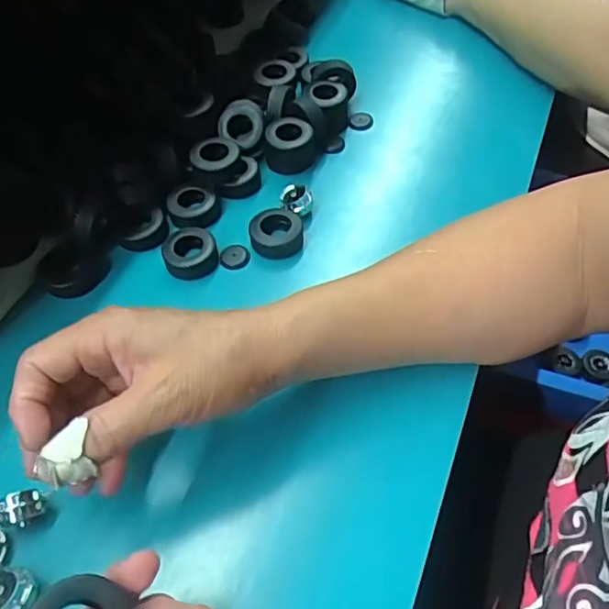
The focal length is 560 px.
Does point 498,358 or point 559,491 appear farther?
point 498,358

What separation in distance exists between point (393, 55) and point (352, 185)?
19.9 centimetres

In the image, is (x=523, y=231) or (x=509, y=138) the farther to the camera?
(x=509, y=138)

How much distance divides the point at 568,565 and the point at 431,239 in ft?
0.56

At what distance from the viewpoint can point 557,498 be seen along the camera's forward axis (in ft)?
0.87

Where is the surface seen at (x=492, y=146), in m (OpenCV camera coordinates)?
(0.163, -0.137, 0.488)

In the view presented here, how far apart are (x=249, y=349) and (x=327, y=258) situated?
157mm

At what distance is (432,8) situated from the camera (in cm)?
63.2

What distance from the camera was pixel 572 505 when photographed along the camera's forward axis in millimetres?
252

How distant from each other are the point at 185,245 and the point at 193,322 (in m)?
0.16

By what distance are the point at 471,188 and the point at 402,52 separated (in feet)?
0.62

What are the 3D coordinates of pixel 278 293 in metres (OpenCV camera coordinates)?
(-0.019, -0.008, 0.402)

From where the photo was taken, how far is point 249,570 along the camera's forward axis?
0.29m

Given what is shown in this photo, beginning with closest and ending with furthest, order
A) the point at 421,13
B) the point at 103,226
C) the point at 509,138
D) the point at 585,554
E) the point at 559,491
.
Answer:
the point at 585,554, the point at 559,491, the point at 103,226, the point at 509,138, the point at 421,13

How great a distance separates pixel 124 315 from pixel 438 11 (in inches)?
21.46

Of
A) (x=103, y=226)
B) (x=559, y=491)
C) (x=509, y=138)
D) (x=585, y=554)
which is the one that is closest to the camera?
(x=585, y=554)

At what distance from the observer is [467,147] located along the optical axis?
48.5cm

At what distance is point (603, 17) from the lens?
424 millimetres

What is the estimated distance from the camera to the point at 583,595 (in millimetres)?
233

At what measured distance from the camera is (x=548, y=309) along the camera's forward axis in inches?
11.91

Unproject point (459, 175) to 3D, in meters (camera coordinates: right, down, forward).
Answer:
(0.129, -0.107, 0.465)

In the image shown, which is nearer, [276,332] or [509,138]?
[276,332]

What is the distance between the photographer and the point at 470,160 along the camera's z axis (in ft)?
1.57
